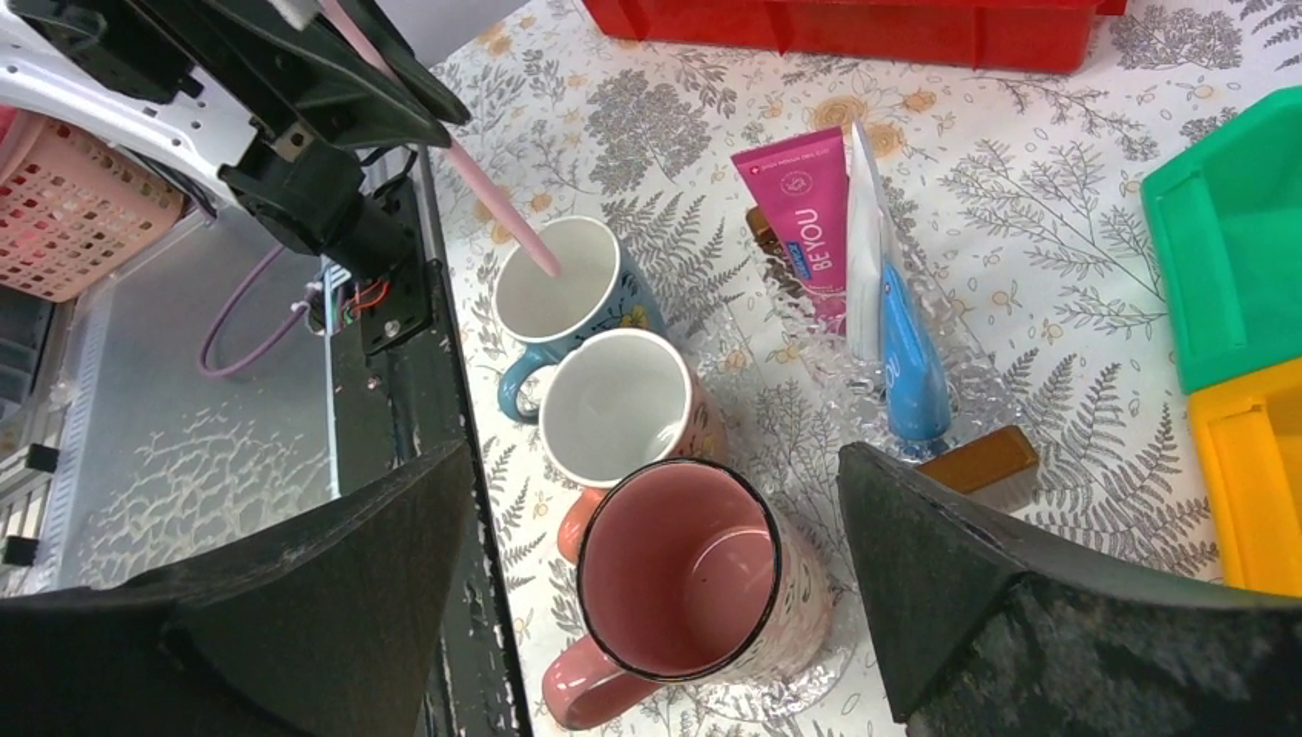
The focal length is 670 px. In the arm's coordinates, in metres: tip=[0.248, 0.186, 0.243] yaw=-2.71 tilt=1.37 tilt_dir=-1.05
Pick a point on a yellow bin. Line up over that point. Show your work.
Yellow bin: at (1245, 413)
Where the gripper would land: (790, 565)
Error right in the image ≈ 0.181 m
Error up in the image ≈ 0.058 m
Image right, in the arm's axes = (cos(yaw), sin(yaw)) = (cos(-2.71), sin(-2.71)) = (-0.908, -0.418)
Image up, in the arm's axes = (-sin(yaw), cos(yaw)) = (0.418, -0.908)
Move = error right × image right + error up × image up = 0.181 × (-0.908, -0.418) + 0.058 × (0.418, -0.908) = (-0.140, -0.128) m
New position = tip + move = (0.248, 0.186) + (-0.140, -0.128) = (0.108, 0.058) m
Distance to move = √((-0.140)² + (-0.128)²) = 0.190 m
Lined up to begin with (within 0.02 m)? 0.190 ≥ 0.02, so no
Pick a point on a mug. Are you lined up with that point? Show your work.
Mug: at (702, 576)
Where the gripper would land: (790, 565)
Error right in the image ≈ -0.069 m
Error up in the image ≈ 0.017 m
Image right, in the arm's axes = (cos(yaw), sin(yaw)) = (cos(-2.71), sin(-2.71)) = (-0.908, -0.418)
Image up, in the arm's axes = (-sin(yaw), cos(yaw)) = (0.418, -0.908)
Move = error right × image right + error up × image up = -0.069 × (-0.908, -0.418) + 0.017 × (0.418, -0.908) = (0.070, 0.013) m
New position = tip + move = (0.248, 0.186) + (0.070, 0.013) = (0.318, 0.199) m
Distance to move = √(0.070² + 0.013²) = 0.071 m
Lined up (within 0.02 m)? 0.071 ≥ 0.02, so no
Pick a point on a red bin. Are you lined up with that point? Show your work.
Red bin: at (983, 34)
Where the gripper would land: (790, 565)
Error right in the image ≈ 0.138 m
Error up in the image ≈ 0.326 m
Image right, in the arm's axes = (cos(yaw), sin(yaw)) = (cos(-2.71), sin(-2.71)) = (-0.908, -0.418)
Image up, in the arm's axes = (-sin(yaw), cos(yaw)) = (0.418, -0.908)
Move = error right × image right + error up × image up = 0.138 × (-0.908, -0.418) + 0.326 × (0.418, -0.908) = (0.011, -0.354) m
New position = tip + move = (0.248, 0.186) + (0.011, -0.354) = (0.259, -0.168) m
Distance to move = √(0.011² + (-0.354)²) = 0.354 m
Lined up (within 0.02 m)? 0.354 ≥ 0.02, so no
